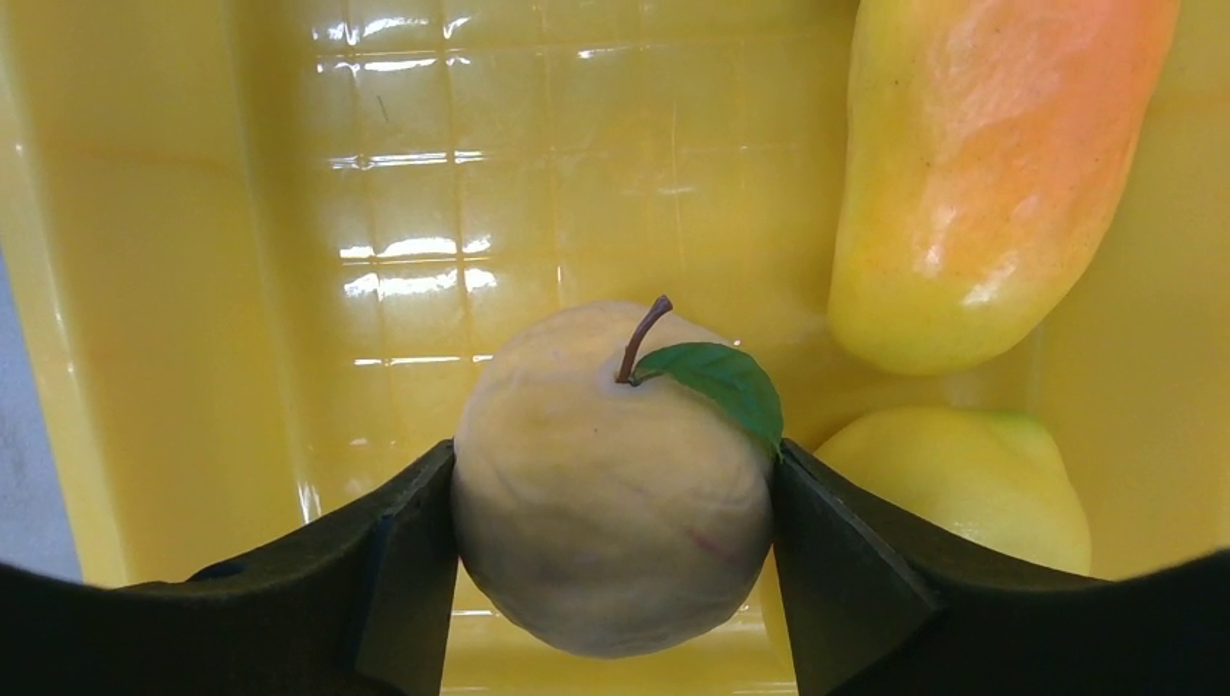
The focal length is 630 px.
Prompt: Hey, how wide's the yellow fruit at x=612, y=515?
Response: About 5.7 cm.

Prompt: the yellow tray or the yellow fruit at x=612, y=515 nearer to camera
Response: The yellow fruit.

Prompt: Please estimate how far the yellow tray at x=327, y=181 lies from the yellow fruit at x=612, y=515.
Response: About 12.5 cm.

